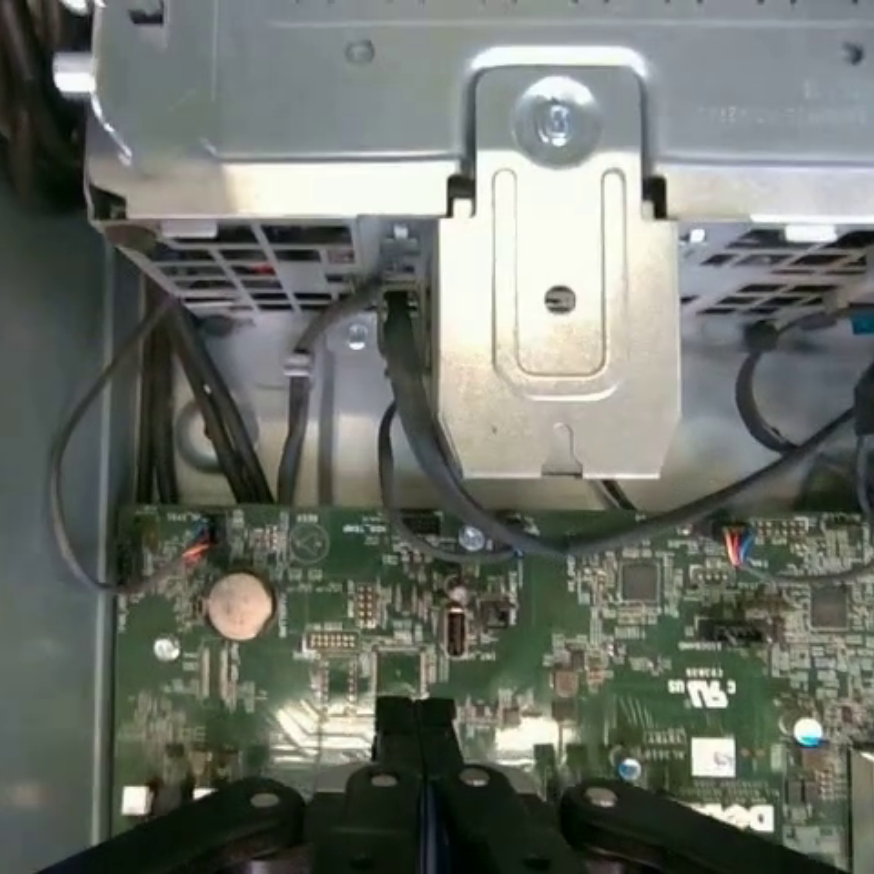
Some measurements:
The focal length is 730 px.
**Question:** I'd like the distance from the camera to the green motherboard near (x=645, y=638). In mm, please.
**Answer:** The green motherboard near (x=645, y=638) sits about 221 mm away.

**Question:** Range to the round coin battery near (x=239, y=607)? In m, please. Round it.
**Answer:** I'd estimate 0.22 m.

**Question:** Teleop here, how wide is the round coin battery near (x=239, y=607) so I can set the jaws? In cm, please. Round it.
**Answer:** Around 2 cm, I'd say.

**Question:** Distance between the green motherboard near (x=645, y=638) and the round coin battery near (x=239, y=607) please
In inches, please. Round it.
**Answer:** About 5 in, straight-line.

